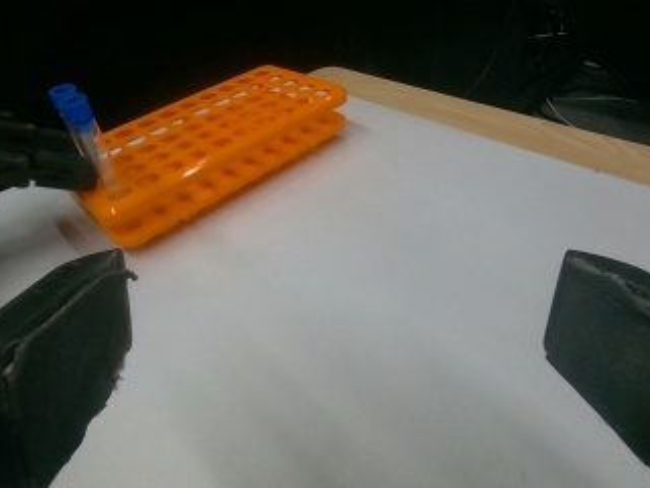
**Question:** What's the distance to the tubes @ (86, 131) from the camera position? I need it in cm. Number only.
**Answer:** 26.5

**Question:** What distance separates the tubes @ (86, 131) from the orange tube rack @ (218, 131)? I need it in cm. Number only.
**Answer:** 11.7

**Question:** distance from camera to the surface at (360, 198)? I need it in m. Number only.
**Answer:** 0.357

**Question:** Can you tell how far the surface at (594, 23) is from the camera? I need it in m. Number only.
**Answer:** 1.709

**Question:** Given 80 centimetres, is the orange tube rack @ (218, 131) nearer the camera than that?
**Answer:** yes

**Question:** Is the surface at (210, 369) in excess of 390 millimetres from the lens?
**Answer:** no

